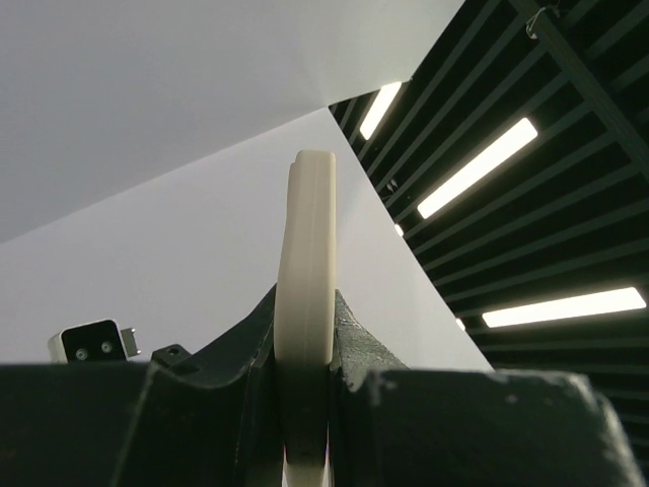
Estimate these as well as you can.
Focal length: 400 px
So how far away from us is the surface at (381, 251) in this picture? Reply in plain English.
Its depth is about 98 centimeters.
Determine the additional camera distance of the surface at (466, 259) over the surface at (620, 175). Reply in plain English.
I'd say 119 centimeters.
Ranking the surface at (503, 24) and the surface at (271, 83) by distance from the camera, which comes out farther? Reply in plain English.
The farther one is the surface at (503, 24).
Based on this photo, what's the distance between the surface at (620, 175) and the surface at (271, 83)? Reply in plain English.
I'd say 147 centimeters.
How far from the camera would you say the surface at (547, 193) is? Reply in plain English.
195 centimeters, roughly.
What depth does the camera see the surface at (524, 359) at? Reply in plain English.
About 260 centimeters.
